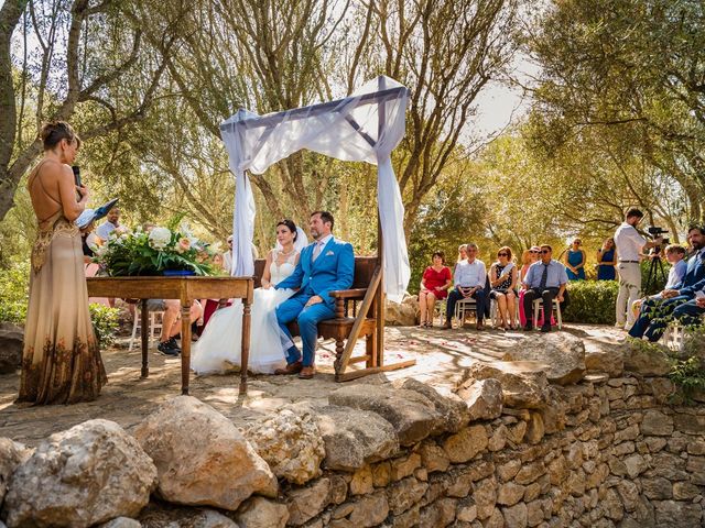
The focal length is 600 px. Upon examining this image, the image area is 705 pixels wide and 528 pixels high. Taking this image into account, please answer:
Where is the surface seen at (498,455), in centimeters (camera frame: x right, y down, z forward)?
(122, 161, 505)

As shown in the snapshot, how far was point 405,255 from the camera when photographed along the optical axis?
6.39 m

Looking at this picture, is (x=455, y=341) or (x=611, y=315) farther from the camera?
(x=611, y=315)

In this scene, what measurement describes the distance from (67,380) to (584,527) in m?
5.19

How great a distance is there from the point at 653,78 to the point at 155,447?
8.81m

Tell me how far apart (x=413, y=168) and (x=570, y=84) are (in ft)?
11.2

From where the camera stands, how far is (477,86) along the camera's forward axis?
11.6 meters

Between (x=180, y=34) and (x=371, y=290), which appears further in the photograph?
(x=180, y=34)

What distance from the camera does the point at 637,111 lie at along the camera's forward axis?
39.8ft

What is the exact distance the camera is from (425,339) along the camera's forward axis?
9125 millimetres

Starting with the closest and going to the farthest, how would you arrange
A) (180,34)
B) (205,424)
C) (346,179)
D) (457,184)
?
(205,424)
(180,34)
(346,179)
(457,184)

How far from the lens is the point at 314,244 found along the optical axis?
6500mm

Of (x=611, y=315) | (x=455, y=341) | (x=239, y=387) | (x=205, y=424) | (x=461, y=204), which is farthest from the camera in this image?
(x=461, y=204)

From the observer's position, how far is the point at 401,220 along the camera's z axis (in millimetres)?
6496

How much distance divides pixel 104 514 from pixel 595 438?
5.58 meters

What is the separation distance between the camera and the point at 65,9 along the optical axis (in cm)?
806

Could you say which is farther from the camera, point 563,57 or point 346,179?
point 346,179

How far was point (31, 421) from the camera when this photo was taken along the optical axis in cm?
378

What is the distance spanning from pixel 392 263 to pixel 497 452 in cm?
220

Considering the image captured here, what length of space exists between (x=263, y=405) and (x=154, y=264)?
58.3 inches

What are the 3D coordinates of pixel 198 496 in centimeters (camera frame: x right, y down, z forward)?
(-69, 104, 271)

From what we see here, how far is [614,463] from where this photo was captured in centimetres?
698

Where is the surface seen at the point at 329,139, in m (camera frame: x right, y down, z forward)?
(-0.25, -1.40, 6.77)
